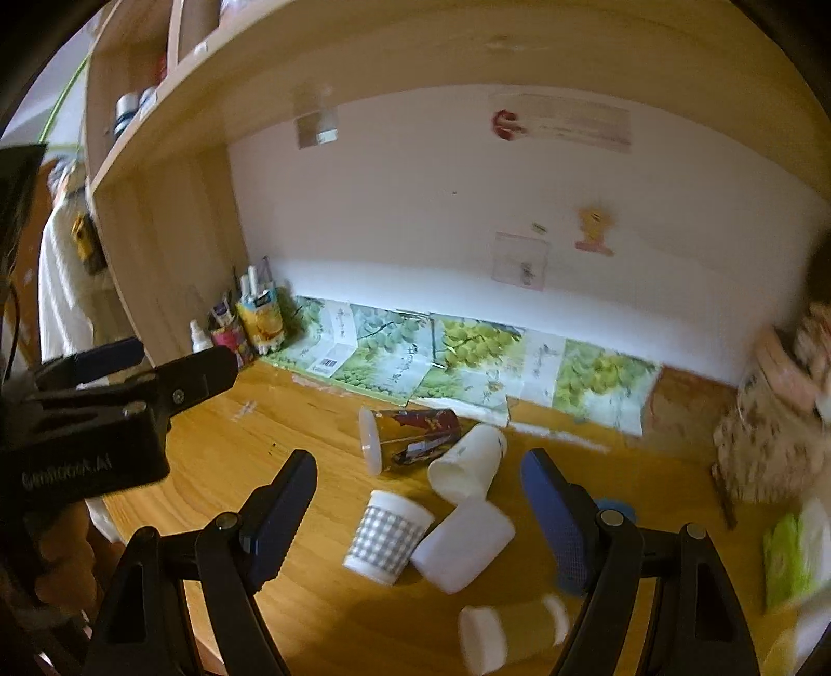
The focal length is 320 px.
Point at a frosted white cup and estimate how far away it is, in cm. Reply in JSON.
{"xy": [463, 544], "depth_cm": 26.4}
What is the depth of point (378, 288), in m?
0.51
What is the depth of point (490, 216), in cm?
37.0
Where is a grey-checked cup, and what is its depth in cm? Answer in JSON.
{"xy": [390, 544], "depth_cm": 26.4}
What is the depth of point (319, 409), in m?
0.49
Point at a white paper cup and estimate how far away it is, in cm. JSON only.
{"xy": [468, 463], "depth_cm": 32.3}
